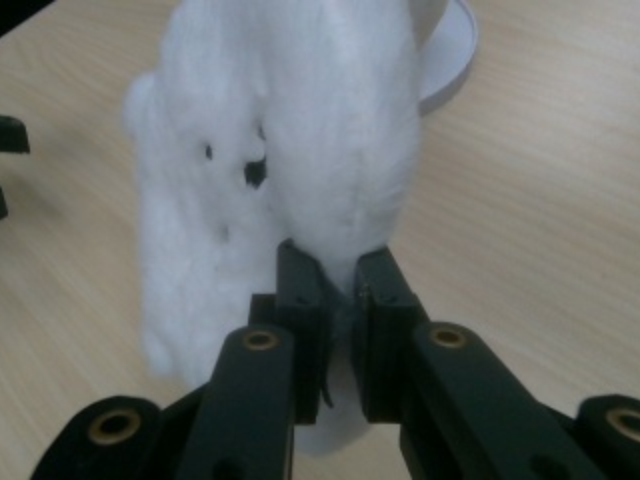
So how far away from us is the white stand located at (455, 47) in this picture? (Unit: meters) Its depth is about 0.312 meters.
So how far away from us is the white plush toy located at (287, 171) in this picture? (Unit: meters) Its depth is about 0.085 meters.
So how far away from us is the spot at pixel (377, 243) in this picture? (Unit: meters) Its depth is about 0.092 meters.
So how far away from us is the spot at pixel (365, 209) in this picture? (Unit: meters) Its depth is about 0.085 meters.
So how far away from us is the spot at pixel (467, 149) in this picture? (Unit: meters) Its depth is about 0.281 meters.
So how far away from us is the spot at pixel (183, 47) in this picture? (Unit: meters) Its depth is about 0.123 meters.
